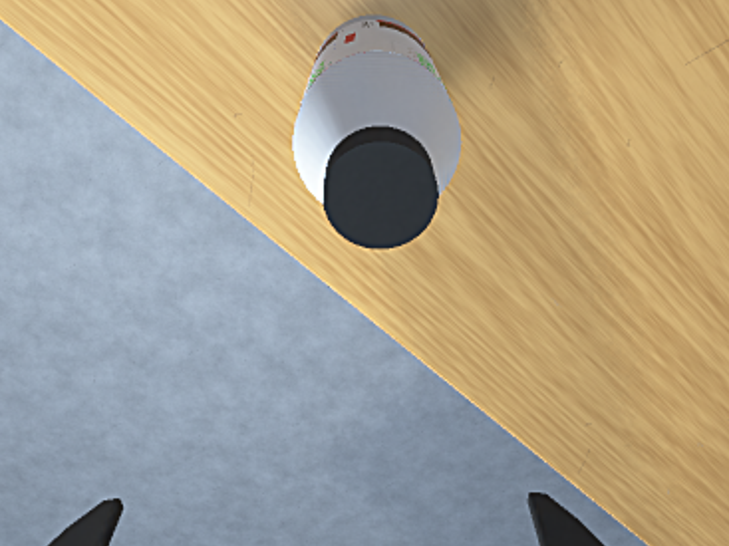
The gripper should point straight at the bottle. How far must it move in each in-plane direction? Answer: Right 12 millimeters, up 62 millimeters.
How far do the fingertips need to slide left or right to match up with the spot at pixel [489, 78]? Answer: Right 64 millimeters.
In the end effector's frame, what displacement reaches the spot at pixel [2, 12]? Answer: Left 141 millimeters, up 74 millimeters, forward 188 millimeters.
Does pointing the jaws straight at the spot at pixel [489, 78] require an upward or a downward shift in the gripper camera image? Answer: Up.
